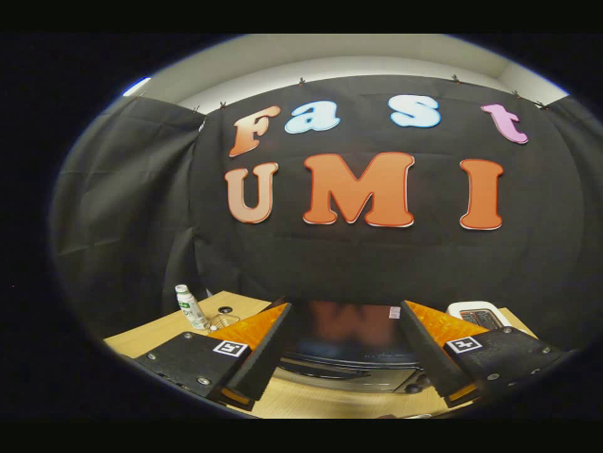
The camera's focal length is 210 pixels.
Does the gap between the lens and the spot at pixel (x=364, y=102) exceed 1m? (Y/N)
N.
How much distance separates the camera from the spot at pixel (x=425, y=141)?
About 0.544m.
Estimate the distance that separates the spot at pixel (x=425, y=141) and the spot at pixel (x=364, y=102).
About 0.296m.
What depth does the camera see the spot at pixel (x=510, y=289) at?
About 0.420m.
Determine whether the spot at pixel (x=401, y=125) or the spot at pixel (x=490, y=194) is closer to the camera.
The spot at pixel (x=490, y=194).
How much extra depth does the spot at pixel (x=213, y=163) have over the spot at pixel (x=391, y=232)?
About 0.376m.
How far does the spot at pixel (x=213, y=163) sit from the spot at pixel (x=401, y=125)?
About 0.920m.
